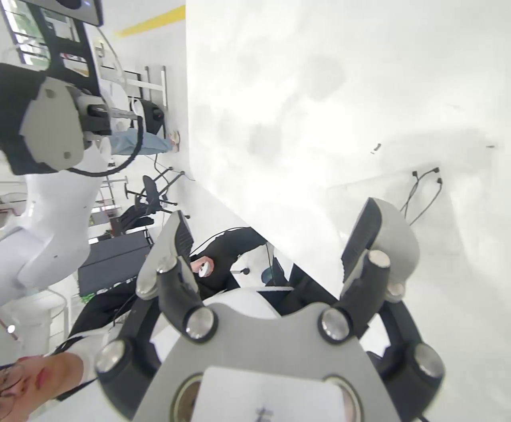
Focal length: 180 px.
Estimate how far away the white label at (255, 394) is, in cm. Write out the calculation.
Physical size ≈ 3.8 cm
Opposite edges: (198, 394), (341, 394)
Size in the image = 341 - 198 = 143 px
Distance from the camera = focal length * physical size / size in the image = 180 * 3.8 / 143 = 4.8 cm
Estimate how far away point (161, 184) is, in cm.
298.4
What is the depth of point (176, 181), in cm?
277.3
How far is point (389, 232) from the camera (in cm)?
7.8
